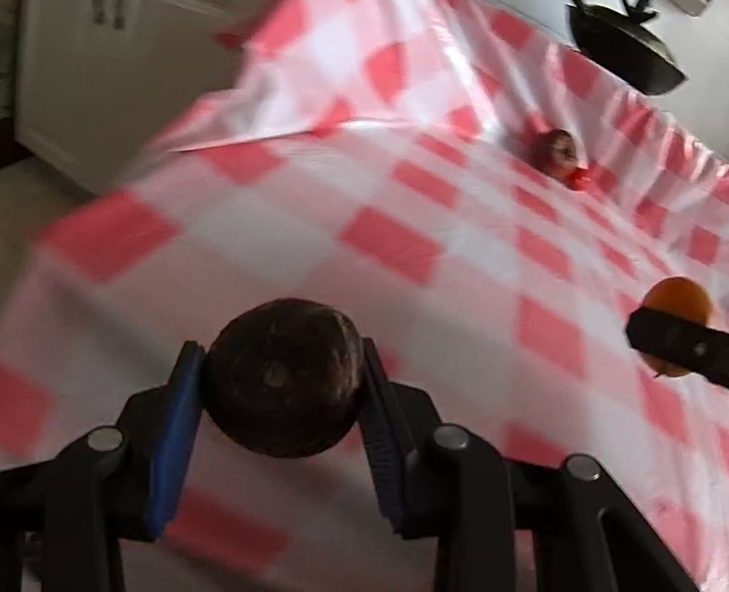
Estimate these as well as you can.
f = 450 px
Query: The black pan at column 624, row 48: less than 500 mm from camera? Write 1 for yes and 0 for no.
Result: 0
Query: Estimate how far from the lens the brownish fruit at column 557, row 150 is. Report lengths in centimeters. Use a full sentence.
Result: In this image, the depth of the brownish fruit at column 557, row 150 is roughly 53.9 cm.
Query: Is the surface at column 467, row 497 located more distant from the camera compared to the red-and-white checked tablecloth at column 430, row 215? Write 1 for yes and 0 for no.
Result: 0
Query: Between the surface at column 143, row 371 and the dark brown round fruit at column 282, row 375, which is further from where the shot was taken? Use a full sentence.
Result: Comparing how far the dark brown round fruit at column 282, row 375 and the surface at column 143, row 371 are from the camera, the farther is the surface at column 143, row 371.
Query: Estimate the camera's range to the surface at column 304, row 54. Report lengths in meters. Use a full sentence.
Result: Relative to the camera, the surface at column 304, row 54 sits at a depth of 0.295 m.
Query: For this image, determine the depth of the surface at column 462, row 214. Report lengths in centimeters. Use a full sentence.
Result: The distance from the camera to the surface at column 462, row 214 is 33.8 cm.
